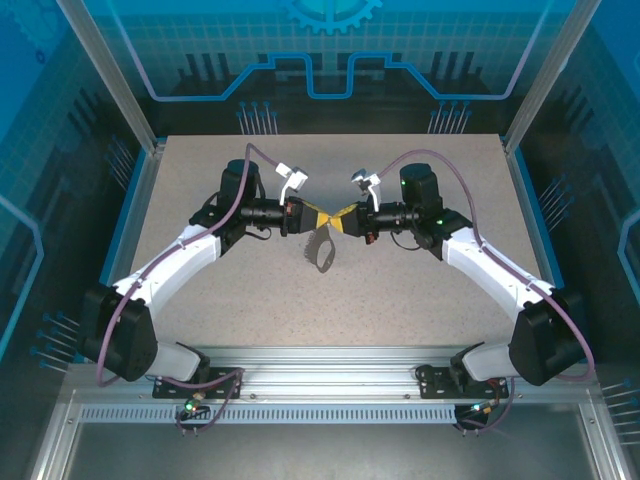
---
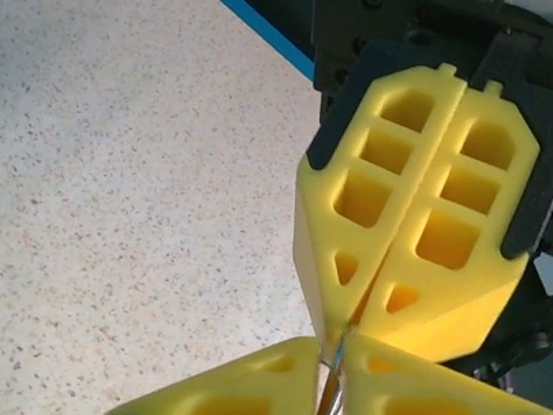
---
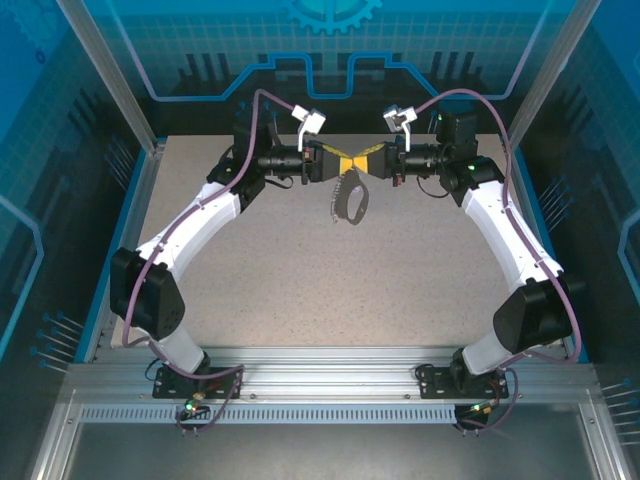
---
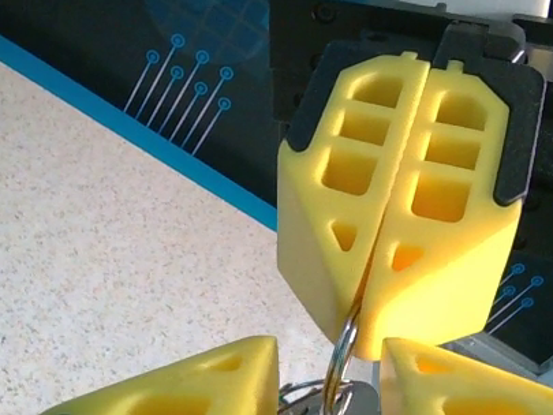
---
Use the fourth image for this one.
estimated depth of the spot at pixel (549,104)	14.1cm
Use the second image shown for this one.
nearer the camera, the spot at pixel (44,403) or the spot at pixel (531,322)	The spot at pixel (44,403)
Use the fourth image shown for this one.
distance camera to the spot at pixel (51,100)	67.5cm
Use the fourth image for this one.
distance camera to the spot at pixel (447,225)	9.6cm
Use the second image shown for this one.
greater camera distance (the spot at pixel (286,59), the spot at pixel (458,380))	The spot at pixel (286,59)
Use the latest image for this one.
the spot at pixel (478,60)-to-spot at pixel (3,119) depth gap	49.4cm
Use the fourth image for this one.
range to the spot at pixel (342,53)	12.4cm
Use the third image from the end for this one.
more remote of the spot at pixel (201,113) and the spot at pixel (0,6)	The spot at pixel (201,113)
